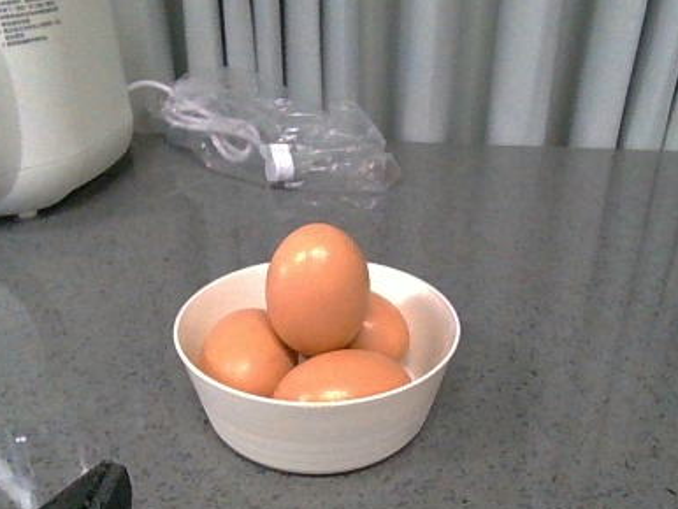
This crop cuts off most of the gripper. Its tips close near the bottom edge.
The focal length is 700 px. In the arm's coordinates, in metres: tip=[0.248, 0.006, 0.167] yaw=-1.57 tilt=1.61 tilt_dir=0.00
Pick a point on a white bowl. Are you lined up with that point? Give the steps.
White bowl: pixel (318, 413)
Going straight down, the gripper lands: below the picture
Error right in the picture ≈ -0.020 m
Error up in the picture ≈ 0.128 m
Picture right, in the arm's axes = (cos(yaw), sin(yaw)) = (cos(-1.57), sin(-1.57)) = (0.001, -1.000)
Picture up, in the arm's axes = (-sin(yaw), cos(yaw)) = (1.000, 0.001)
Move = error right * picture right + error up * picture up = -0.020 * (0.001, -1.000) + 0.128 * (1.000, 0.001) = (0.128, 0.020) m
Target = tip + move = (0.248, 0.006) + (0.128, 0.020) = (0.376, 0.026) m
Length of the move = sqrt(0.128^2 + 0.020^2) = 0.130 m
Lined up (within 0.02 m)? 0.130 >= 0.02, so no
